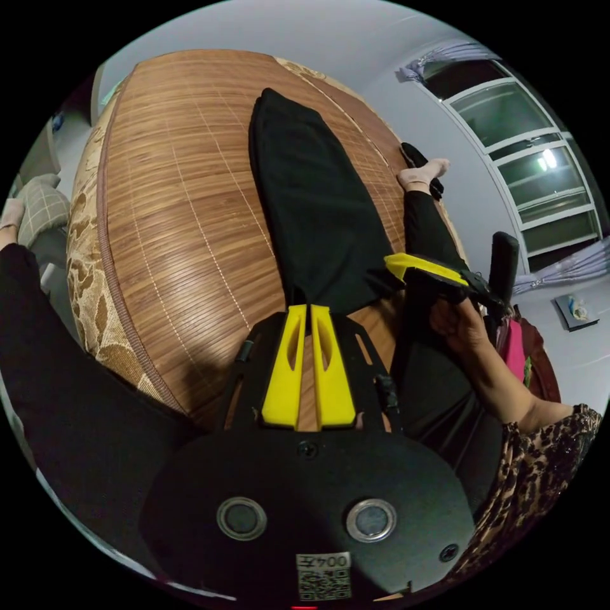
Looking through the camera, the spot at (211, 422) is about 194 millimeters away.
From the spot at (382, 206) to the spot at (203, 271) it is 592 millimeters.
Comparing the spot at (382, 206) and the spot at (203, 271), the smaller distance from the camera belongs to the spot at (203, 271).
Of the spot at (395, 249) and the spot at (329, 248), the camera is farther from the spot at (395, 249).
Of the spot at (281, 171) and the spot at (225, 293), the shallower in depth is the spot at (225, 293).
